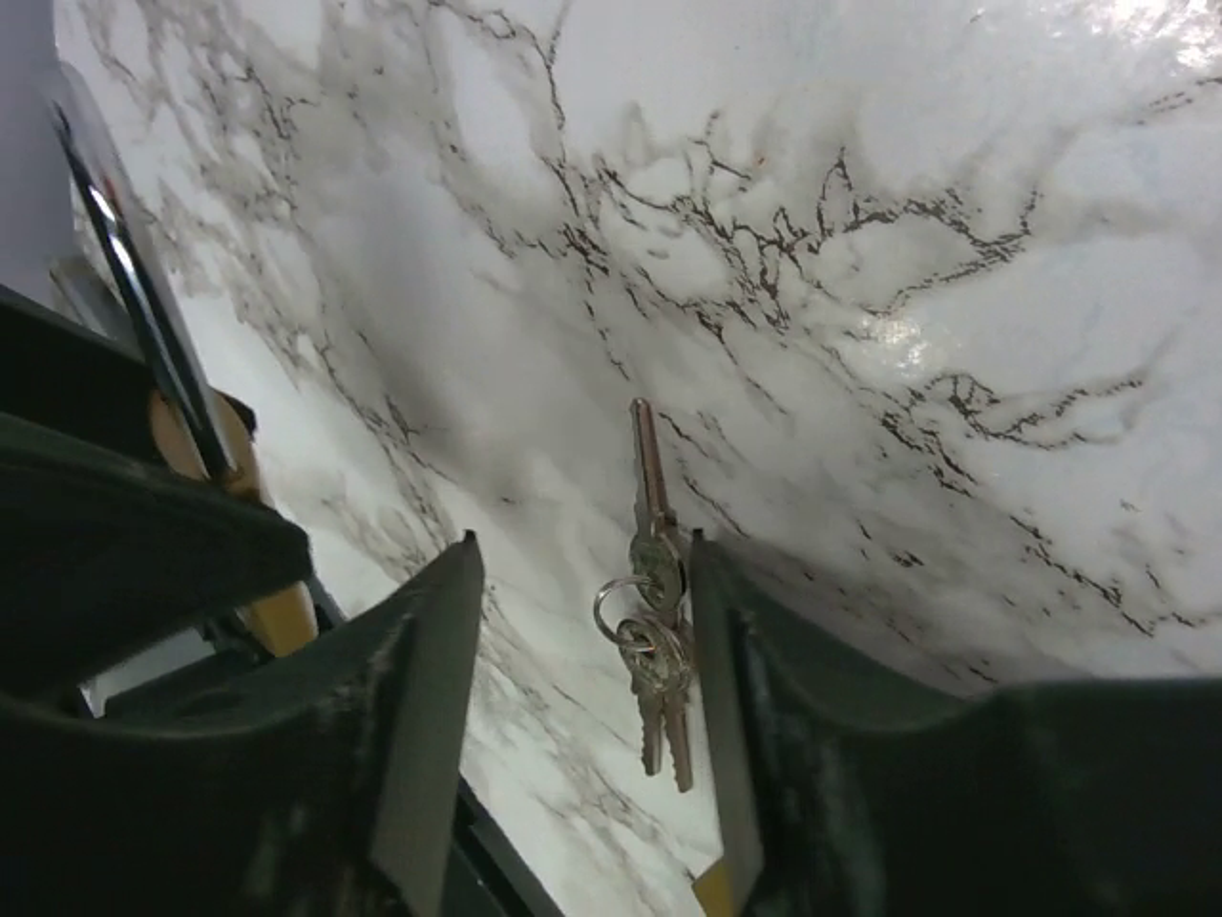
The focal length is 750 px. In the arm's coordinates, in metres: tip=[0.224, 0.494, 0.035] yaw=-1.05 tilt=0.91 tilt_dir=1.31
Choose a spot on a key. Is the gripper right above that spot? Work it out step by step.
Key: pixel (659, 669)
Where the gripper would land: (642, 537)
Error right in the image ≈ 0.005 m
Error up in the image ≈ -0.030 m
Image right, in the arm's axes = (cos(yaw), sin(yaw)) = (cos(-1.05), sin(-1.05)) = (0.498, -0.867)
Image up, in the arm's axes = (-sin(yaw), cos(yaw)) = (0.867, 0.498)
Move = error right × image right + error up × image up = 0.005 × (0.498, -0.867) + (-0.030) × (0.867, 0.498) = (-0.024, -0.019) m
New position = tip + move = (0.224, 0.494) + (-0.024, -0.019) = (0.200, 0.475) m
Distance to move = √((-0.024)² + (-0.019)²) = 0.031 m
Lined up (within 0.02 m)? 0.031 ≥ 0.02, so no
